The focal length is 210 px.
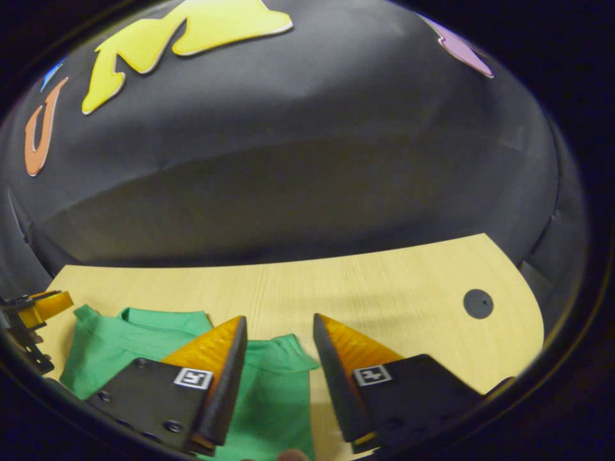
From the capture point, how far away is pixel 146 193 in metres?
0.218

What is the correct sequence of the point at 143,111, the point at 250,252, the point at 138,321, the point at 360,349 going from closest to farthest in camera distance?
the point at 360,349, the point at 143,111, the point at 138,321, the point at 250,252

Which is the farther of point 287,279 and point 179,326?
point 287,279

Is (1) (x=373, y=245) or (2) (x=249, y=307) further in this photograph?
(1) (x=373, y=245)

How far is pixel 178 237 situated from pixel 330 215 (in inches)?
9.15

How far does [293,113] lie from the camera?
18.9 cm

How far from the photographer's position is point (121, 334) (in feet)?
0.477

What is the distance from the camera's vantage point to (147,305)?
0.209 meters

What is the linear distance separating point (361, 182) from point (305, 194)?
74 mm

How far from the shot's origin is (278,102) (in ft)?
0.591

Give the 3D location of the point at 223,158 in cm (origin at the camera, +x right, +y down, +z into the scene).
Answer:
(-9.4, -9.7, 21.2)

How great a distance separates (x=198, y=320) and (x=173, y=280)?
0.111 metres

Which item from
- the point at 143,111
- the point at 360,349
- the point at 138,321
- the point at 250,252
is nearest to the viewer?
the point at 360,349

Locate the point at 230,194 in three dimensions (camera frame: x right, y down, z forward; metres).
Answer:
(-0.096, -0.052, 0.242)

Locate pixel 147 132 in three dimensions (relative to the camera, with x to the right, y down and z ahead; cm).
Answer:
(-19.3, -14.5, 17.0)

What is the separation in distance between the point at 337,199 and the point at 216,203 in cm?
15.9

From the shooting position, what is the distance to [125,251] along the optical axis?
0.898 feet

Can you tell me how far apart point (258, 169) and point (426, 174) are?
230mm

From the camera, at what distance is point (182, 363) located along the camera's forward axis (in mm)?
64

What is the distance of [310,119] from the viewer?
0.196 meters

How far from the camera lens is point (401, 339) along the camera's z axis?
16.8 centimetres

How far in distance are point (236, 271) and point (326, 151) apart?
21.8cm

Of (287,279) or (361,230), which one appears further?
(361,230)
